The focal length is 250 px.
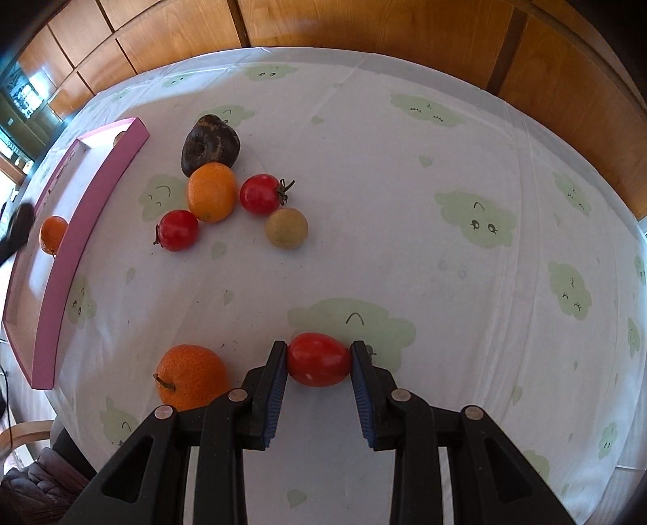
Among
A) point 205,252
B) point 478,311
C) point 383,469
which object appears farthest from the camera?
point 205,252

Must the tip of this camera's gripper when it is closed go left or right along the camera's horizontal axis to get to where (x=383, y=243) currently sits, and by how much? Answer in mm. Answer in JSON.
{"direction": "right", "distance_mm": 36}

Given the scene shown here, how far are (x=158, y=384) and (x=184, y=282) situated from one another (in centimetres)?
6.9

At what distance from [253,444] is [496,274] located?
159mm

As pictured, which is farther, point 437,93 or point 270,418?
point 437,93

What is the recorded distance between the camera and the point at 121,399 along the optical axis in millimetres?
119

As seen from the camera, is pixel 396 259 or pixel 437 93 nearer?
pixel 396 259

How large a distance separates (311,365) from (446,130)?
8.26 inches

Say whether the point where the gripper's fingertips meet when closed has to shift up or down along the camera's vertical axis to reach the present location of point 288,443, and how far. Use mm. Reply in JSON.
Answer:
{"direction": "down", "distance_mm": 49}

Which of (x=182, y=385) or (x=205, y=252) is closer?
(x=182, y=385)

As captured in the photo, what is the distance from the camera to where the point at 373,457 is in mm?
106

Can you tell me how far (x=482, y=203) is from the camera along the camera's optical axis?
0.143 metres

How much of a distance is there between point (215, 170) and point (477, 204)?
176mm

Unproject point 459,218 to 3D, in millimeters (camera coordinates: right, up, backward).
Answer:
(92, 42, -140)

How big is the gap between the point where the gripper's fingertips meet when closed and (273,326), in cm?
2.8

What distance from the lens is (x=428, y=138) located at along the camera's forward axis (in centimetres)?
16.1

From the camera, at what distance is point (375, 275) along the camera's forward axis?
0.134 m

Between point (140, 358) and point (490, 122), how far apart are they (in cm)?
36.1

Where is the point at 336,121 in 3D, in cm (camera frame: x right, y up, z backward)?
(1.5, 13.0, -17.0)

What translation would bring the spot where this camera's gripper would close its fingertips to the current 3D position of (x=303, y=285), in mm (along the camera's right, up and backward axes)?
(-9, 34, -6)

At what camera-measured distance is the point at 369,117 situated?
0.170 m

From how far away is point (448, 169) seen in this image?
0.497ft

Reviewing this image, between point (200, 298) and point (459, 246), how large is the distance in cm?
16.1

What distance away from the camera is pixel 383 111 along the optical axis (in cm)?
17.2

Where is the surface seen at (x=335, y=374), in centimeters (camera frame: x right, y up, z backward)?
(0.8, -4.2, -10.6)

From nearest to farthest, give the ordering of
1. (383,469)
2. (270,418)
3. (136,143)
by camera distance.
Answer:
1. (270,418)
2. (383,469)
3. (136,143)

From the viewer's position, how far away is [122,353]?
0.129m
